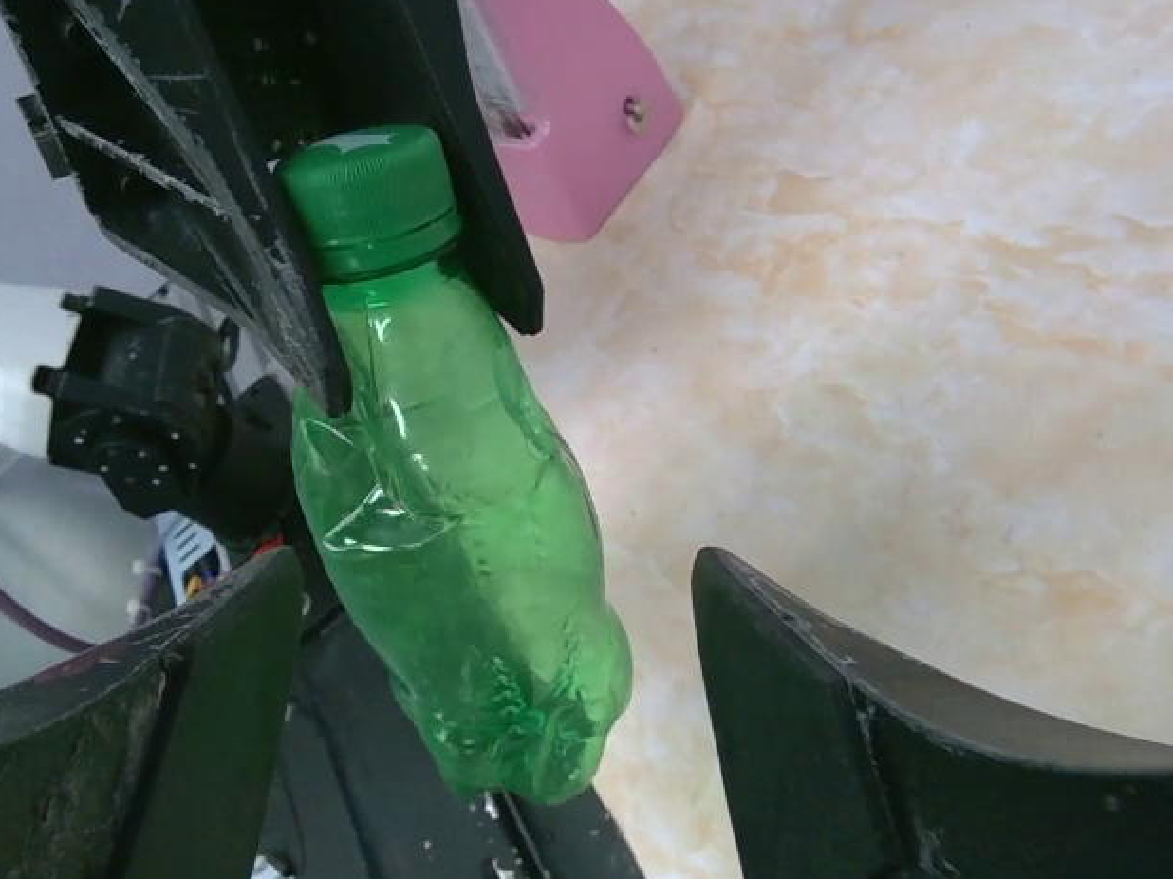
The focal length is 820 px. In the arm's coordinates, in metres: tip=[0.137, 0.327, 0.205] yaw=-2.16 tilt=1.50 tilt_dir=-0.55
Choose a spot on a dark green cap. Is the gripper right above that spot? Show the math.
Dark green cap: at (367, 181)
Going straight down, the gripper lands at: (510, 577)
Error right in the image ≈ 0.007 m (measured in the arm's xy plane; from this camera angle, the point appears left of the landing spot)
Error up in the image ≈ 0.038 m
Image right, in the arm's axes = (cos(yaw), sin(yaw)) = (cos(-2.16), sin(-2.16)) = (-0.556, -0.831)
Image up, in the arm's axes = (-sin(yaw), cos(yaw)) = (0.831, -0.556)
Move = error right · image right + error up · image up = 0.007 · (-0.556, -0.831) + 0.038 · (0.831, -0.556) = (0.028, -0.027) m
Target = tip + move = (0.137, 0.327) + (0.028, -0.027) = (0.165, 0.300) m
Length of the move = √(0.028² + (-0.027)²) = 0.039 m
Lined up (within 0.02 m)? 0.039 ≥ 0.02, so no
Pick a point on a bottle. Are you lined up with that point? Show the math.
Bottle: at (445, 496)
Going straight down, the gripper lands at: (510, 577)
Error right in the image ≈ -0.003 m
Error up in the image ≈ 0.009 m
Image right, in the arm's axes = (cos(yaw), sin(yaw)) = (cos(-2.16), sin(-2.16)) = (-0.556, -0.831)
Image up, in the arm's axes = (-sin(yaw), cos(yaw)) = (0.831, -0.556)
Move = error right · image right + error up · image up = -0.003 · (-0.556, -0.831) + 0.009 · (0.831, -0.556) = (0.009, -0.003) m
Target = tip + move = (0.137, 0.327) + (0.009, -0.003) = (0.146, 0.324) m
Length of the move = √(0.009² + (-0.003)²) = 0.009 m
Lined up (within 0.02 m)? 0.009 < 0.02, so yes
